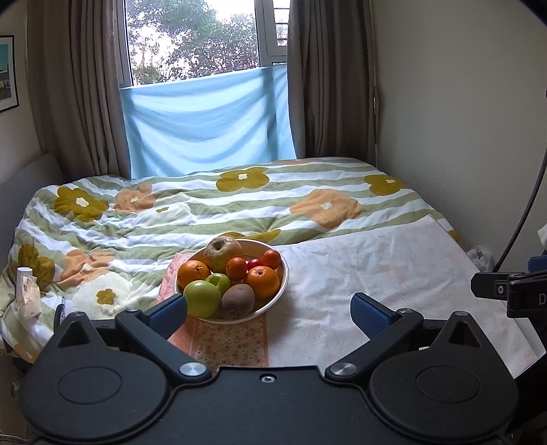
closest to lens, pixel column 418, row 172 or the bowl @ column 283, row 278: The bowl @ column 283, row 278
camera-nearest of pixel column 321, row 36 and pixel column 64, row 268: Pixel column 64, row 268
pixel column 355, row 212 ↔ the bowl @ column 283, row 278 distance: 66.6 cm
